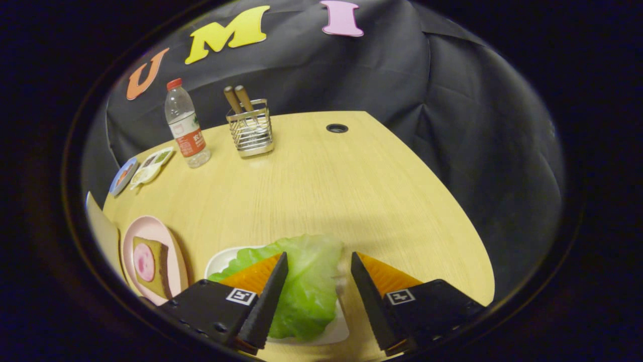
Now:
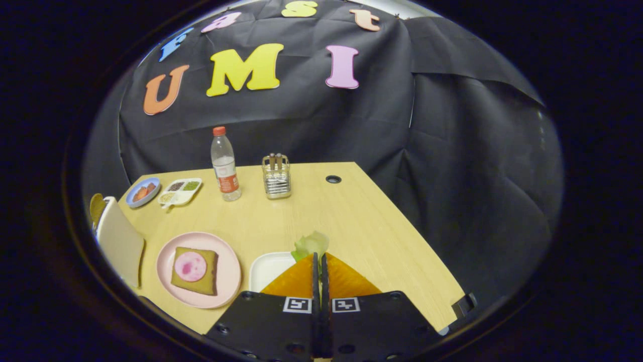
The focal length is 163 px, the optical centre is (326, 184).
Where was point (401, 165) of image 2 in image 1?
[420, 121]
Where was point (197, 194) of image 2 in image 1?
[166, 166]
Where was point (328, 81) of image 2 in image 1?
[326, 29]
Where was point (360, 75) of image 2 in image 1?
[364, 25]
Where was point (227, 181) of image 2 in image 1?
[186, 141]
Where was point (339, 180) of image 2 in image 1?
[345, 129]
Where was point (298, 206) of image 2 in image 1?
[282, 163]
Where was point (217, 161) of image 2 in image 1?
[175, 119]
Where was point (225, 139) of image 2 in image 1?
[183, 92]
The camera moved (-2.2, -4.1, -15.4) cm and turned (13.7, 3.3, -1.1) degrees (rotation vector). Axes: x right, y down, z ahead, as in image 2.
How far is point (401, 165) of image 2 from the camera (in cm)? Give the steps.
Same point in image 1: (420, 121)
Lens distortion: too large to triangulate
Depth ≈ 85.8 cm
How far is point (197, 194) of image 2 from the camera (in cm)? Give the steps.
Same point in image 1: (166, 166)
Lens distortion: too large to triangulate
Depth ≈ 41.0 cm
